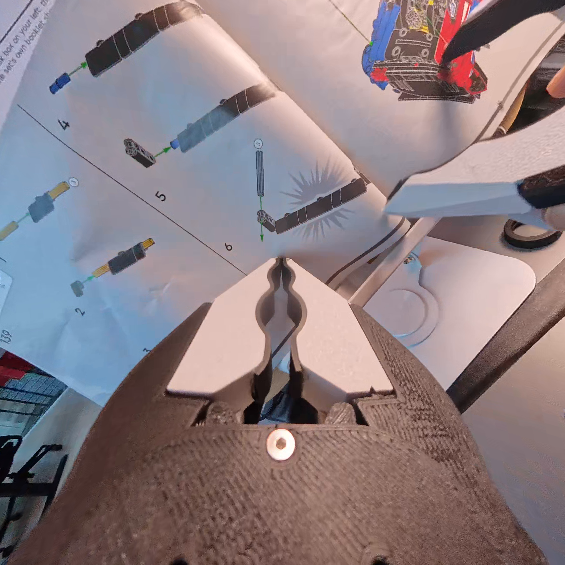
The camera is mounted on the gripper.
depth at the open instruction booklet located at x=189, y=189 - 132 mm
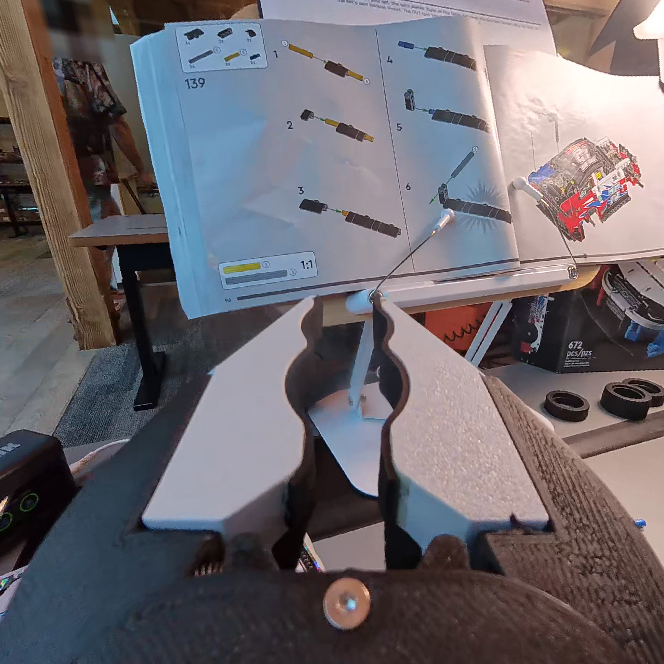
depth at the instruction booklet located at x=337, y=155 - 276 mm
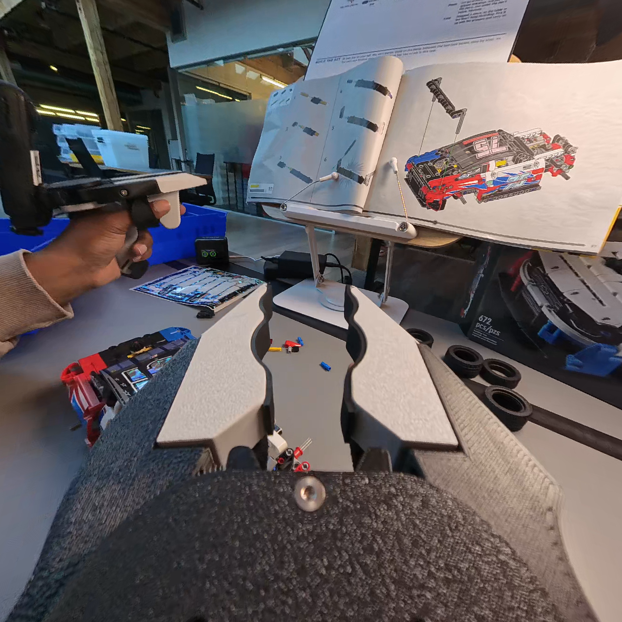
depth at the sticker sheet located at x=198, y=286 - 511 mm
